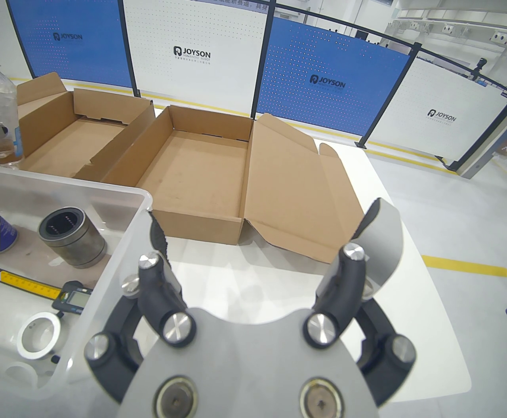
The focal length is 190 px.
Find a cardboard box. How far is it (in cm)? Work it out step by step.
Position in the image: (214, 171)
Edges: (97, 154), (356, 198)
Span in pixels = √((356 − 97)² + (198 − 154)²) = 263 px
Actual span ≈ 52.3 cm
Distance = focal length × actual span / span in pixels = 190 × 52.3 / 263 = 37.8 cm
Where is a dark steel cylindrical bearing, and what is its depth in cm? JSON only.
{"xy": [67, 231], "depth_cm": 20.3}
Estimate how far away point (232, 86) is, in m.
2.172
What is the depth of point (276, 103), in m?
2.258
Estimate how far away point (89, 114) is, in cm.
45.9
